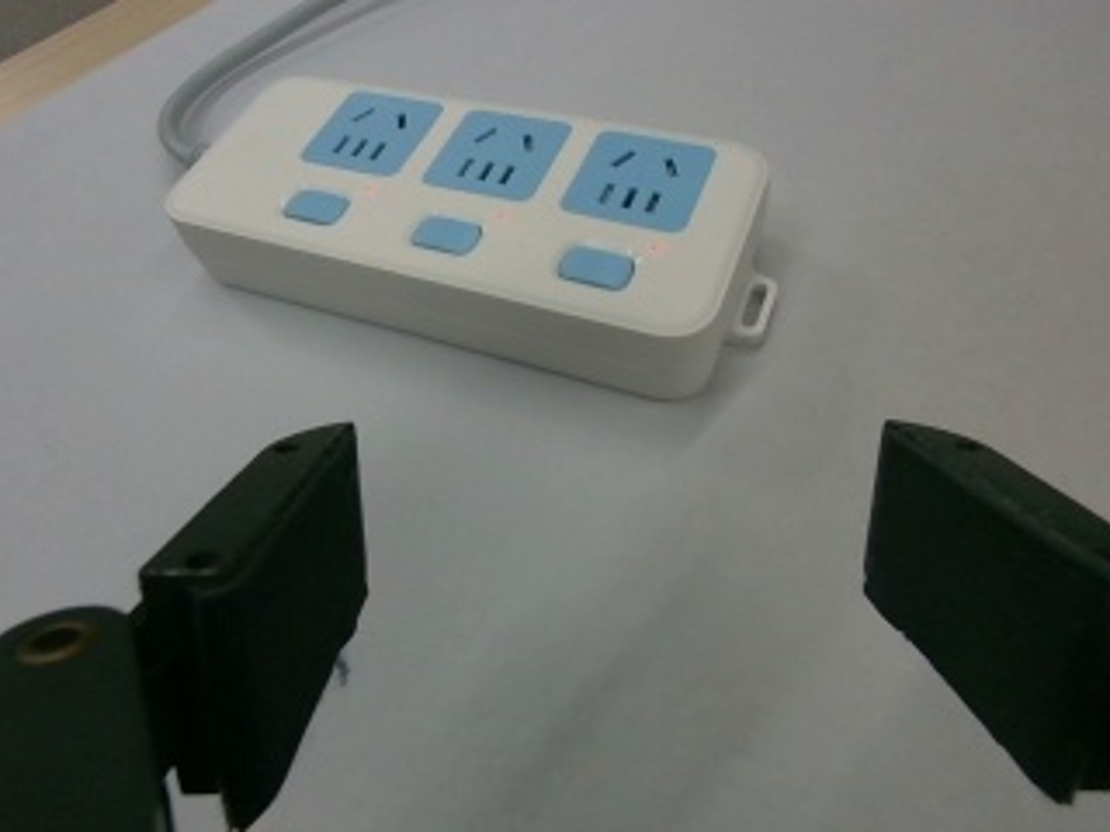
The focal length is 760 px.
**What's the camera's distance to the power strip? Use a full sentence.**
The camera sees the power strip at a depth of 196mm.

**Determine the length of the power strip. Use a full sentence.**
At full length, the power strip measures close to 178mm.

